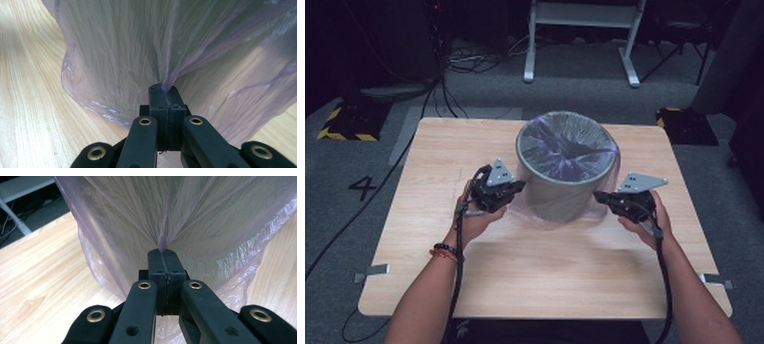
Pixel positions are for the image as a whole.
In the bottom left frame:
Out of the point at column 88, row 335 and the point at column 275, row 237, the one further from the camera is the point at column 275, row 237.
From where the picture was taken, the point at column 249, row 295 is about 20 cm away.
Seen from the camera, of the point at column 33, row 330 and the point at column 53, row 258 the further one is the point at column 53, row 258.
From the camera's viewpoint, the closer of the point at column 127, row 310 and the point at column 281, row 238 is the point at column 127, row 310.
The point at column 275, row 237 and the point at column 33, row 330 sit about 39 cm from each other.
